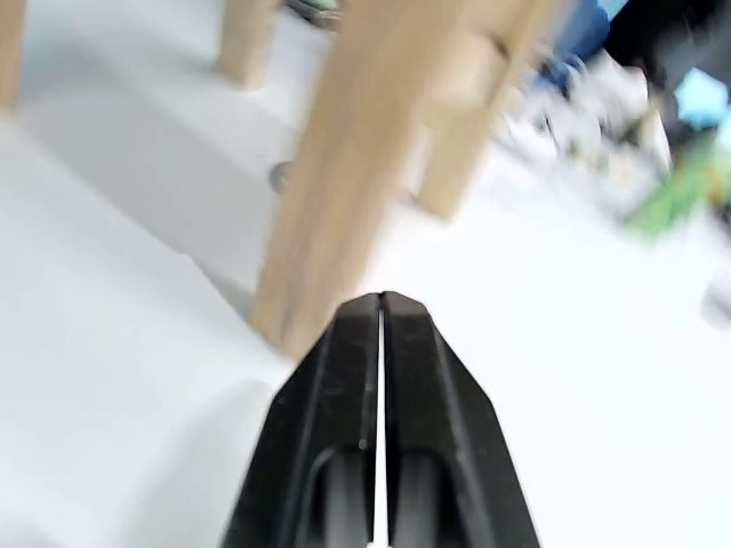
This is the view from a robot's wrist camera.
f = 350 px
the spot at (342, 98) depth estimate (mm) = 94
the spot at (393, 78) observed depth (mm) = 87
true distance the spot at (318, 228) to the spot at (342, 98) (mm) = 39
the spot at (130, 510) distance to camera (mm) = 89
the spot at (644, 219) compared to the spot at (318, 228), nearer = spot at (318, 228)
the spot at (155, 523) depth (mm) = 88
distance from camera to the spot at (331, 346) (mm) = 71
